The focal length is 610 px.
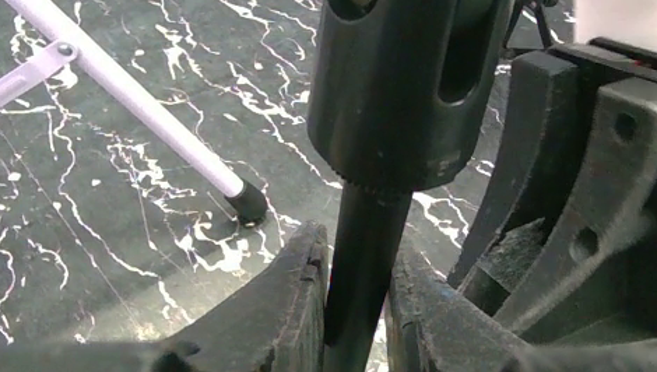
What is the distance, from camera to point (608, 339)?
174mm

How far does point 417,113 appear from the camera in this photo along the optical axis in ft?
0.25

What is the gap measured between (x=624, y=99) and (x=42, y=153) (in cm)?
36.4

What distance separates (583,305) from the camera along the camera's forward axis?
166mm

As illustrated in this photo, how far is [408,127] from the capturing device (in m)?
0.08

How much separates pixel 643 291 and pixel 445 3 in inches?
5.22

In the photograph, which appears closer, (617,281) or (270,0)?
(617,281)

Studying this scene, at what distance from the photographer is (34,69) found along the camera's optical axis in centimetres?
28.2

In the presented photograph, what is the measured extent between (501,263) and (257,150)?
10.52 inches

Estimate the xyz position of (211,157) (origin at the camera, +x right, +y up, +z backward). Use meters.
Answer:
(-0.066, 0.017, -0.351)

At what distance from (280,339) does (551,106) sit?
124 millimetres

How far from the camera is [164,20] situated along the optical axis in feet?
1.63

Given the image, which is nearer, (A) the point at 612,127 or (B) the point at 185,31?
(A) the point at 612,127

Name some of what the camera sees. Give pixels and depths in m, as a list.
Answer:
- stand pole (361,227): 0.100 m

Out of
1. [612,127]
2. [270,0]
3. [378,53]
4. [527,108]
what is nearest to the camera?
[378,53]

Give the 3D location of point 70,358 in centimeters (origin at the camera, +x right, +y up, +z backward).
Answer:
(-1.4, -1.0, -3.5)

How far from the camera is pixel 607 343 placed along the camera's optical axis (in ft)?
0.57

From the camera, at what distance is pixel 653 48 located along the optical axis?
160 millimetres
